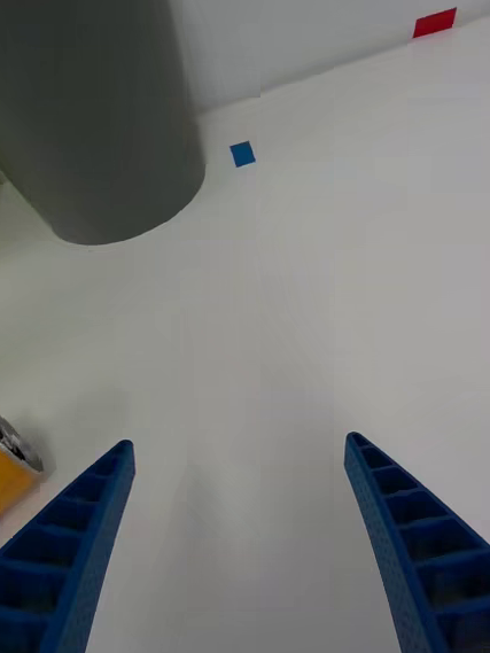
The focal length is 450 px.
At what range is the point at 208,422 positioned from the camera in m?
0.26

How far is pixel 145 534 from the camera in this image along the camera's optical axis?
0.23 m

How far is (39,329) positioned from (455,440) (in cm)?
28.5

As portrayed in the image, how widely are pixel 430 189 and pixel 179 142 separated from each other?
0.20m

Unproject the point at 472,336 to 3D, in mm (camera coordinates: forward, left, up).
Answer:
(256, -129, -6)

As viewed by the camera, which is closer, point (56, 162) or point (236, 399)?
point (236, 399)

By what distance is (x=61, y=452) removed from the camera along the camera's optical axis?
0.876 feet

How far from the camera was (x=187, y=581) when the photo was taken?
0.695 feet

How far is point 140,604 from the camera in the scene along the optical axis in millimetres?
210

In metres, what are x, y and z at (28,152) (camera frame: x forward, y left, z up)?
(0.302, 0.148, 0.119)

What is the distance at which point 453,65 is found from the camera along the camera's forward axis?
43.1cm

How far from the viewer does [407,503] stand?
0.12m

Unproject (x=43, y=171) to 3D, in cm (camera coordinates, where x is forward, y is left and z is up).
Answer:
(31.6, 14.4, 11.1)

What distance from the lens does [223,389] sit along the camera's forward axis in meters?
0.27

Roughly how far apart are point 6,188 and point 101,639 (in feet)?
1.44

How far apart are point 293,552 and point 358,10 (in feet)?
1.61

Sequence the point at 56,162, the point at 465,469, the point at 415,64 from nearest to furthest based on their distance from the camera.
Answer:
the point at 465,469 < the point at 56,162 < the point at 415,64

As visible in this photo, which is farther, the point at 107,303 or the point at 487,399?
the point at 107,303

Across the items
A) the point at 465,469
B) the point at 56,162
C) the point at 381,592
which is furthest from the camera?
the point at 56,162

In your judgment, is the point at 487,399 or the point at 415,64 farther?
the point at 415,64

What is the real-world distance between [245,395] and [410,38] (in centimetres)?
44.8

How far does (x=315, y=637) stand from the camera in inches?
7.45

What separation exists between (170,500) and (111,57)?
0.26m
